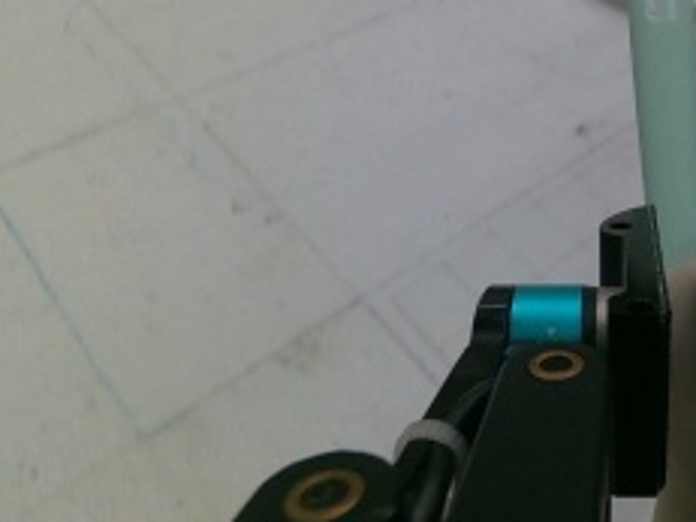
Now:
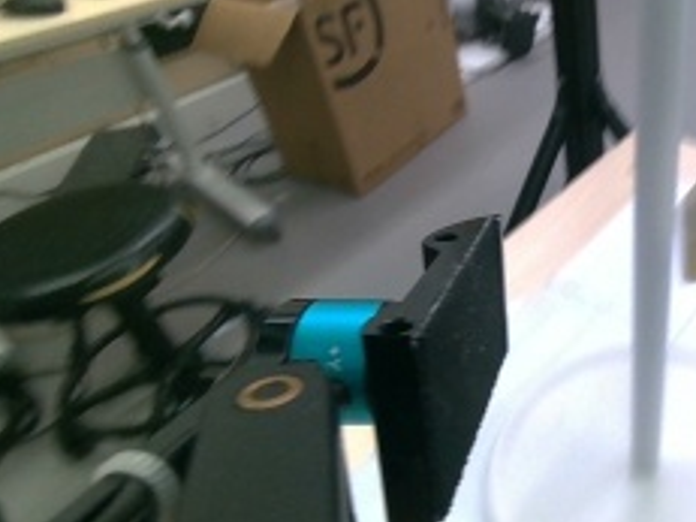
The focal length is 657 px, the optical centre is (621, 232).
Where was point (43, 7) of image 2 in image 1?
out of view
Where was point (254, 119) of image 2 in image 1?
out of view
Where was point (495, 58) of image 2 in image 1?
out of view
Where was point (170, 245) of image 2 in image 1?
out of view
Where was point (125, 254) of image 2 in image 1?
out of view
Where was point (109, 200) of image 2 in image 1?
out of view
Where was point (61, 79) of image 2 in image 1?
out of view
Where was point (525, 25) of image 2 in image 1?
out of view
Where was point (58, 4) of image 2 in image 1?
out of view
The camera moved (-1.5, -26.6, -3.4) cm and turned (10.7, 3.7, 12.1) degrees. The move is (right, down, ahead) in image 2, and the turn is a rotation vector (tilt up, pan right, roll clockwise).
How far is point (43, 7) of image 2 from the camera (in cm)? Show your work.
Same point in image 1: out of view, so can't triangulate
Depth ≈ 115.0 cm
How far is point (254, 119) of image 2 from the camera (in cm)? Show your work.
Same point in image 1: out of view, so can't triangulate
Depth ≈ 215.5 cm
